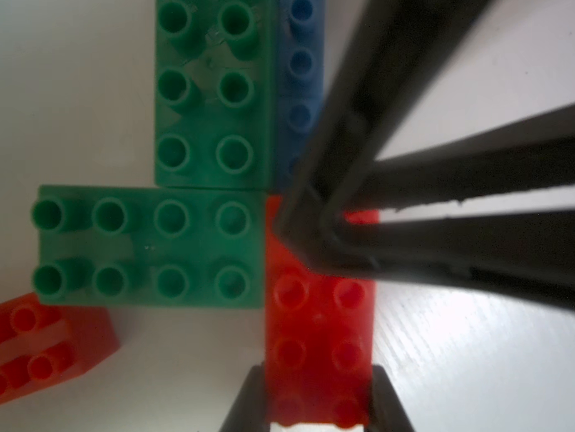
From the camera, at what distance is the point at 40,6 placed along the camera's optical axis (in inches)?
4.80

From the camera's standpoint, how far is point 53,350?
0.337 feet

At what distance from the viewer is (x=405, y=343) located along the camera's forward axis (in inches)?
4.41

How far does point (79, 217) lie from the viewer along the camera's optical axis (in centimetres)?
9.1

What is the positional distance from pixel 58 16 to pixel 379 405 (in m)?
0.173

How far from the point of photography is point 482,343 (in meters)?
0.109

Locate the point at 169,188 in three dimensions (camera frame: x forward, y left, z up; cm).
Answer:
(8.8, 3.5, 0.8)

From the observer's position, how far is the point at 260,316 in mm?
117

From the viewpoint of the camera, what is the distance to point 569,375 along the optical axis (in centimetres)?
10.5

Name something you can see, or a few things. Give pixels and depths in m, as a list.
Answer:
- loose red brick (5, 359): 0.106 m

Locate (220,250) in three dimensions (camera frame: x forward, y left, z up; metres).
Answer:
(0.086, 0.019, -0.010)

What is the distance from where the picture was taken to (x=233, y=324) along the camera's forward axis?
0.118m

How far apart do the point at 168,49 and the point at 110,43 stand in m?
0.049

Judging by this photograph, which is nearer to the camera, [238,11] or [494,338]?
[238,11]

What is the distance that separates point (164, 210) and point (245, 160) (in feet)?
0.089

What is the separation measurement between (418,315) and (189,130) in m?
0.108

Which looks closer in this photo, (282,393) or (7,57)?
(282,393)
